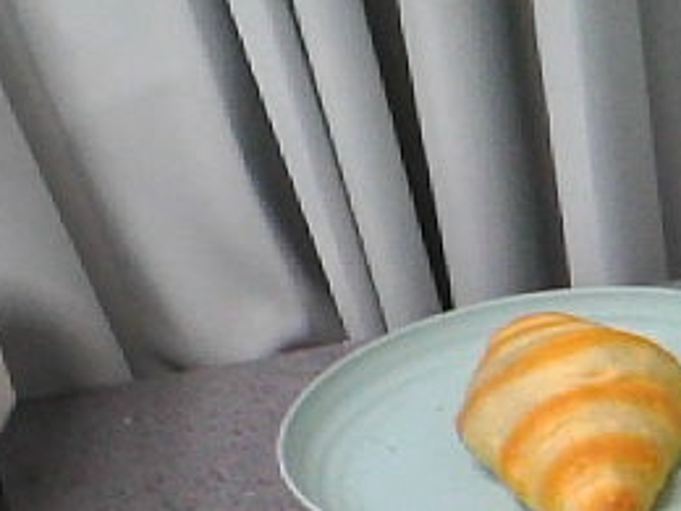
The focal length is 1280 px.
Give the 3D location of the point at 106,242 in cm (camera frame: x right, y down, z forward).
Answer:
(-12.0, -0.7, 65.4)

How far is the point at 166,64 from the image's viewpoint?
61.8 cm

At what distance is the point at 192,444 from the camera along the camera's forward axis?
56.1 cm

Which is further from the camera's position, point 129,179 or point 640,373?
point 129,179

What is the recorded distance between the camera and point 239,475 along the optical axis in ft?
1.724

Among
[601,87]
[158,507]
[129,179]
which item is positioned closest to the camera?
[158,507]

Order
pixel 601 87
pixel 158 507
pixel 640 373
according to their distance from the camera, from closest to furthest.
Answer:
pixel 640 373
pixel 158 507
pixel 601 87

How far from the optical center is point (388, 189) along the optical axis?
1.998 feet

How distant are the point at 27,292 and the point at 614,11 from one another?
0.304 meters

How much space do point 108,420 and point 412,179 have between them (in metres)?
0.187

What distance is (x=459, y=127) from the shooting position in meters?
0.598

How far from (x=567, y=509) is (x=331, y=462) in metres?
0.115

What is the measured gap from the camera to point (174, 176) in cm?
63.5

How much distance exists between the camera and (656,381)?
44.9 centimetres

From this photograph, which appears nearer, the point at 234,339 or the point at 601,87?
the point at 601,87

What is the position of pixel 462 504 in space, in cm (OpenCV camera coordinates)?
(4.4, 8.9, 45.9)

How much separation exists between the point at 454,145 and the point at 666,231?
0.119 meters

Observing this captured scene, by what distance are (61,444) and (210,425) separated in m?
0.074

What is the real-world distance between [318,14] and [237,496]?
0.718ft

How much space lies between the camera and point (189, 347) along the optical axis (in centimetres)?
66.4

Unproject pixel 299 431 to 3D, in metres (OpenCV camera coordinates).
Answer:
(-0.016, 0.070, 0.506)

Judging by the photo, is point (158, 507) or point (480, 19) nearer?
point (158, 507)

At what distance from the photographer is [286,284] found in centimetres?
65.1
